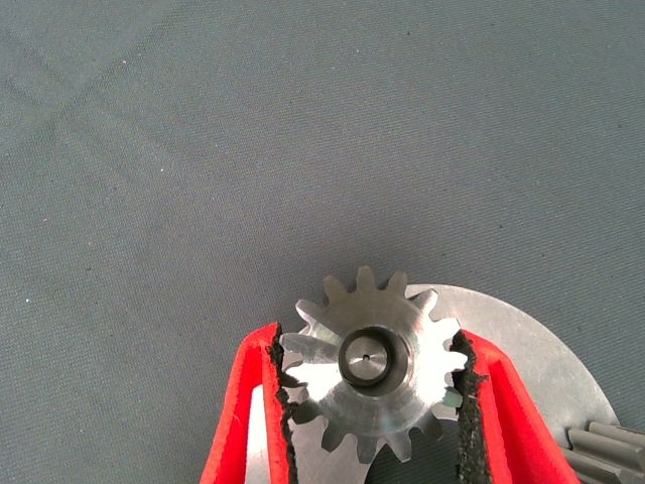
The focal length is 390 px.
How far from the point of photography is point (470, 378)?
80 mm

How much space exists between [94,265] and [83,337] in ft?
0.073

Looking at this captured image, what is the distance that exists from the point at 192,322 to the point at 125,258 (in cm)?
3.0

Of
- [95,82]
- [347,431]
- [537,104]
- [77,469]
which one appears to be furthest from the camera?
[537,104]

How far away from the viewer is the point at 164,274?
0.126 meters

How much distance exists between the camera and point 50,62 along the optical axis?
135mm

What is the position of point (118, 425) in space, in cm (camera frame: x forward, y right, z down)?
(11.4, -6.2, 5.3)

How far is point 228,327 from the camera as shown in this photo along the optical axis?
0.411ft

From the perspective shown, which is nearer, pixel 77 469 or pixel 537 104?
pixel 77 469

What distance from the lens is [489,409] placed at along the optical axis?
2.82 inches

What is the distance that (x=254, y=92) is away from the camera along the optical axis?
0.144 m

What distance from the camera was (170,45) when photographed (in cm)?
14.3

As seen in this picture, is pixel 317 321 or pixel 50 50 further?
pixel 50 50

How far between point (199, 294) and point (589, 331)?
13.9 centimetres

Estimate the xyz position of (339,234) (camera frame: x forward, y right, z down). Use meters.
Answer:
(0.137, 0.003, -0.004)

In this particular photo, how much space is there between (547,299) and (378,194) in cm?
7.3

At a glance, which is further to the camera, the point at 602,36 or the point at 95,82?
the point at 602,36

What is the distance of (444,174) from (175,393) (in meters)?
0.119

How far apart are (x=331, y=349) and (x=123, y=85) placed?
0.119 metres

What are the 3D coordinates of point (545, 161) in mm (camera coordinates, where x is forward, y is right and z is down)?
(155, 86, -33)

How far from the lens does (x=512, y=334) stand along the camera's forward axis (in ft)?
0.414

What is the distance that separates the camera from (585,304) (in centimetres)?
14.4

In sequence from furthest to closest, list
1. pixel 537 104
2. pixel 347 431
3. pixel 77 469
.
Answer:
1. pixel 537 104
2. pixel 77 469
3. pixel 347 431
